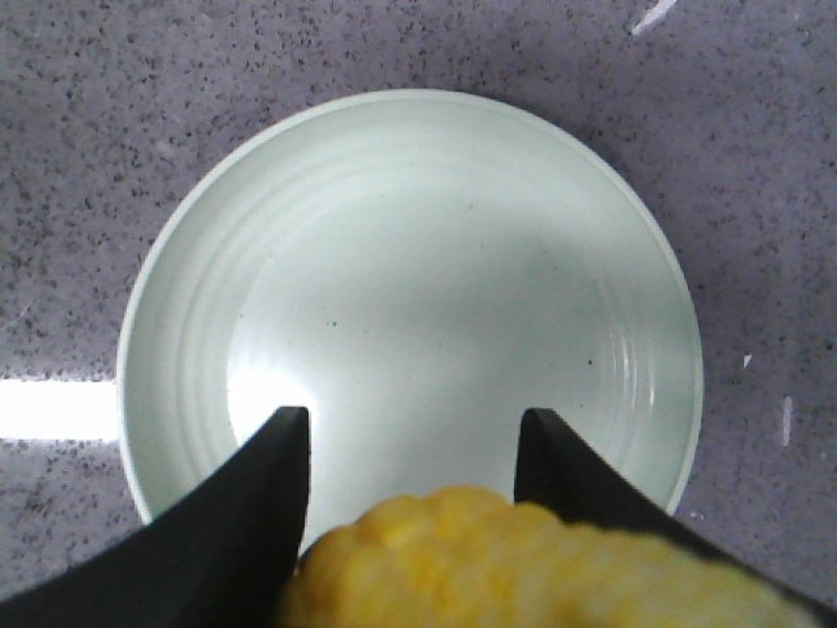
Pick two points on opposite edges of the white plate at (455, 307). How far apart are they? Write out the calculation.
Physical size ≈ 19.2 cm
Endpoints: (120, 338), (685, 286)
Size in the image = sqrt((685 - 120)^2 + (338 - 286)^2) = 567 px
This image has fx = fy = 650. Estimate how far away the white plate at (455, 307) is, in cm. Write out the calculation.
Distance = focal length * physical size / size in the image = 650 * 19.2 / 567 = 22.0 cm
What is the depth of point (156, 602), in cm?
6.0
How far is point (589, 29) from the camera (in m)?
0.251
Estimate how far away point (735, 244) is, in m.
0.262
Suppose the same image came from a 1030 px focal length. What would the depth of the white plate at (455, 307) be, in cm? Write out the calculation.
Distance = focal length * physical size / size in the image = 1030 * 19.2 / 567 = 34.9 cm
